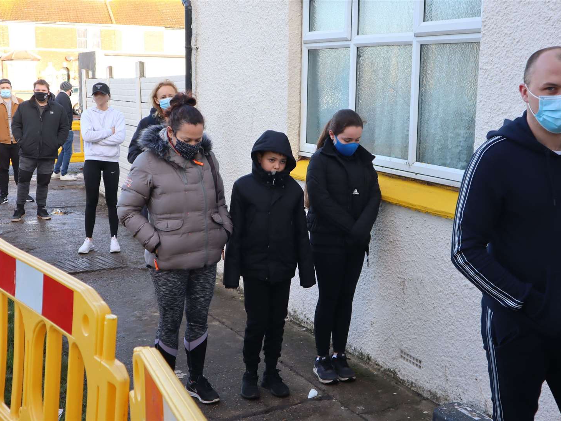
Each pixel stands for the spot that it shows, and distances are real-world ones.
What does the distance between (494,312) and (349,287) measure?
2026mm

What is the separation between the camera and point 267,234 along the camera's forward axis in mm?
4193

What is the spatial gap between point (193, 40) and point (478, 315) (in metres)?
4.69

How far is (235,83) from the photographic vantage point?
259 inches

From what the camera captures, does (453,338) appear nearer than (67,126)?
Yes

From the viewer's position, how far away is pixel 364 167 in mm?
4467

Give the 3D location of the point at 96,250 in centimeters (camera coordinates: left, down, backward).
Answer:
(225, 49, -828)

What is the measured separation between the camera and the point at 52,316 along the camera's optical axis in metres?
2.95

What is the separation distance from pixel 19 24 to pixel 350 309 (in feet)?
192

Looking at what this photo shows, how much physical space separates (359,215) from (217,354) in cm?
160

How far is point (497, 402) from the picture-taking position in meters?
2.59

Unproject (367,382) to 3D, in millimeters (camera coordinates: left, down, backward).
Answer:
(-602, 1187, -4654)

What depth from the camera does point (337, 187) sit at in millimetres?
4385

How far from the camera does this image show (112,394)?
2.44 m

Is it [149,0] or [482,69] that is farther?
[149,0]

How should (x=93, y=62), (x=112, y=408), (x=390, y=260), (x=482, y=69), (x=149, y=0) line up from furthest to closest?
(x=149, y=0) > (x=93, y=62) > (x=390, y=260) > (x=482, y=69) > (x=112, y=408)

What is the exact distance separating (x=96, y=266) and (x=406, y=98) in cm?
431

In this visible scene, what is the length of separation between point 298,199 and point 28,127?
6449mm

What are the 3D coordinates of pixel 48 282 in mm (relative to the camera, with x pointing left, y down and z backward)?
(1010, 314, -2952)

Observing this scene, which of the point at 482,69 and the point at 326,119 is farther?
the point at 326,119

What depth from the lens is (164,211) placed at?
3.98 m

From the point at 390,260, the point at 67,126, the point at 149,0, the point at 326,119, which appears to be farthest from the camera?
the point at 149,0

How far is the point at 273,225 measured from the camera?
165 inches
